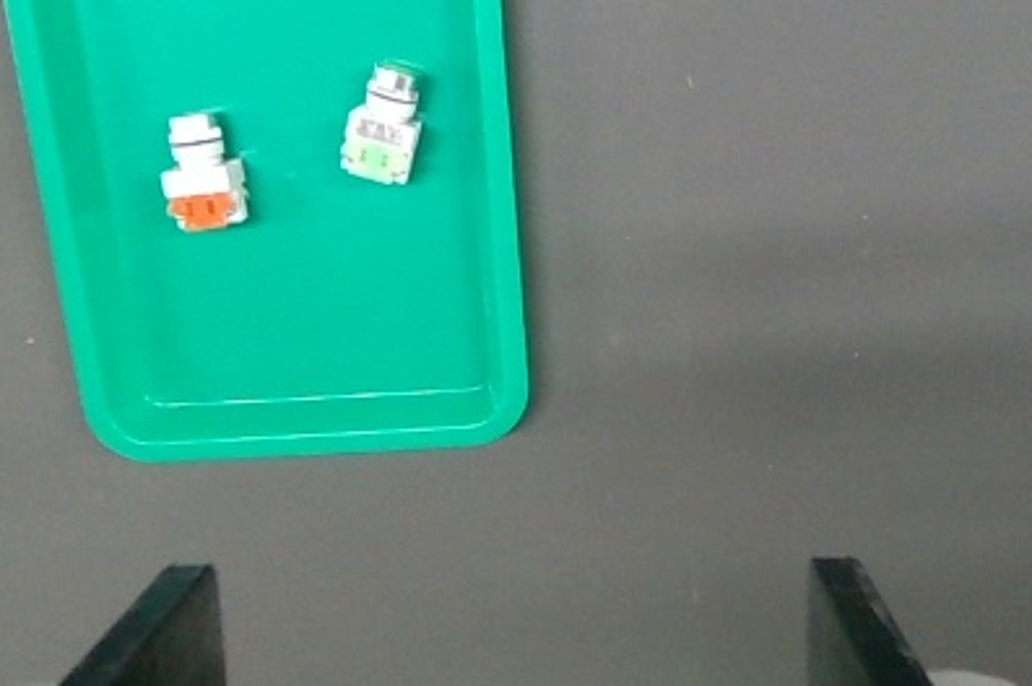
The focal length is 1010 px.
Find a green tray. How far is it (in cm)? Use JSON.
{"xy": [347, 320], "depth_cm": 60.5}
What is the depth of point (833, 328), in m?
0.610
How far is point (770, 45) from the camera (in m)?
0.567
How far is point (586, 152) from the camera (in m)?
0.582
